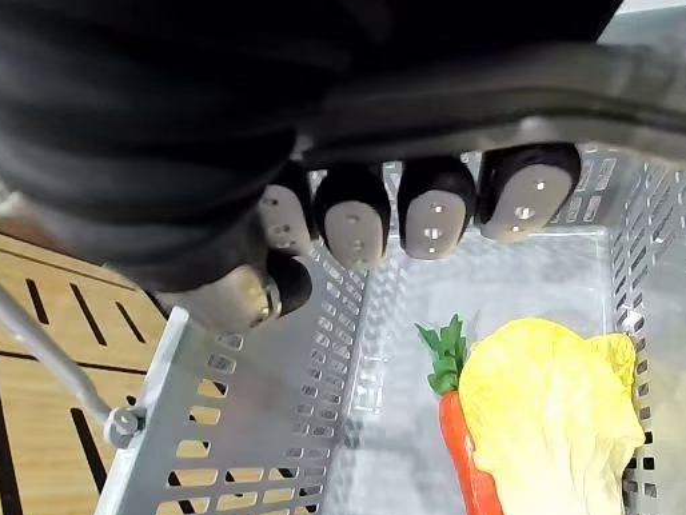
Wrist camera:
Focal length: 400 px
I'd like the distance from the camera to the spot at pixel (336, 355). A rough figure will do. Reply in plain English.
It's about 14 inches away.

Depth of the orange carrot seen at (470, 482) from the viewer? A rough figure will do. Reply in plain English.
Its depth is about 10 inches.

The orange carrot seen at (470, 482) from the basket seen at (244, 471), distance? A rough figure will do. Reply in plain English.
Roughly 6 inches.

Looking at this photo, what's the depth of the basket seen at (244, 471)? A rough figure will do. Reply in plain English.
About 10 inches.

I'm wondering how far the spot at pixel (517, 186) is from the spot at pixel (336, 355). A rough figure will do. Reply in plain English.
11 inches or so.

